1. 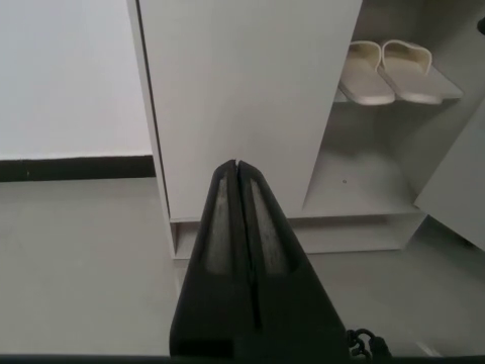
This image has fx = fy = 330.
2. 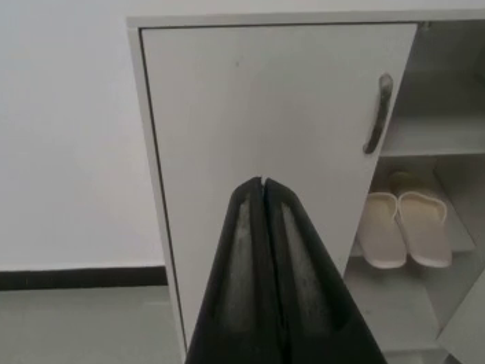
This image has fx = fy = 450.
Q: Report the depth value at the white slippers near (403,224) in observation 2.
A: Around 86.4 cm.
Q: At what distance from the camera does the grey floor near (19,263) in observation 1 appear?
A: 75.4 cm or so.
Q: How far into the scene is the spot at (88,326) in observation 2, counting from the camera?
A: It's about 111.6 cm away.
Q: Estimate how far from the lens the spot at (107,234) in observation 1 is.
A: The spot at (107,234) in observation 1 sits about 83.0 cm away.
